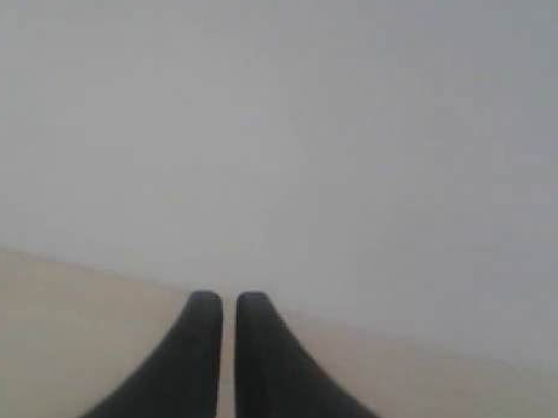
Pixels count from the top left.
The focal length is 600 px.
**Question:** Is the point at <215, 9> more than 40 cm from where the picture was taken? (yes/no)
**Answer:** yes

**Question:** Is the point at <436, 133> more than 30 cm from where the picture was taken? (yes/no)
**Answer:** yes

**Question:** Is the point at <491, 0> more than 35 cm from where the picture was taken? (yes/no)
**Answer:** yes

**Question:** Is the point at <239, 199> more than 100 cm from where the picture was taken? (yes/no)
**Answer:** no

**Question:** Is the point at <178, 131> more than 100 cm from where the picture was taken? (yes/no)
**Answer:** no

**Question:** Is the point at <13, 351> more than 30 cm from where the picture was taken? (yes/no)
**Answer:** yes

